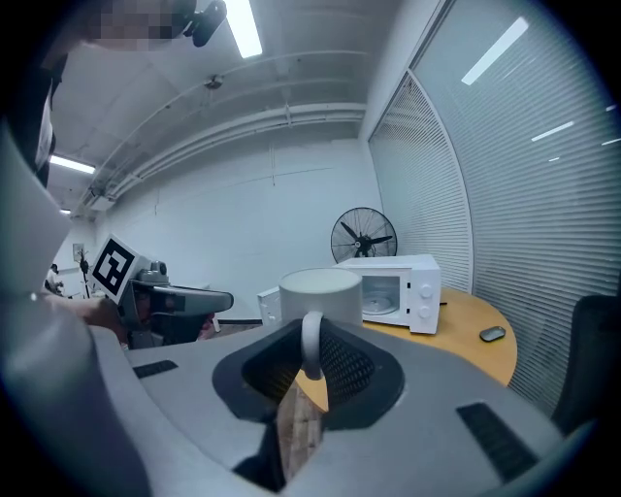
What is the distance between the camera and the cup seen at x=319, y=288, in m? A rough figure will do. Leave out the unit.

0.1

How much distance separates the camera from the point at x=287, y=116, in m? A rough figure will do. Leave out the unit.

1.5

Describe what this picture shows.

A gripper holds a pale cup by its handle in a white-walled room, with a microwave on a round wooden-coloured table, a black fan, and another gripper with a black-and-white marker at the left.

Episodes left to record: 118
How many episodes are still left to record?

118 episodes

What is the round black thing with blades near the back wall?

A fan

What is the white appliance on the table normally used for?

Heating food

